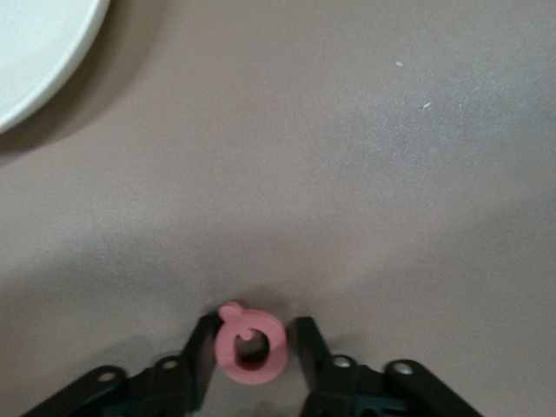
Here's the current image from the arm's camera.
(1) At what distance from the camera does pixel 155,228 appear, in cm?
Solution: 15.7
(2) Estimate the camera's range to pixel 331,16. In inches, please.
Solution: 5.9
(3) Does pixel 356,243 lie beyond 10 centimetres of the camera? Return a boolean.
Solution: True
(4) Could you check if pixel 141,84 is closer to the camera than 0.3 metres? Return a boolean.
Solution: True
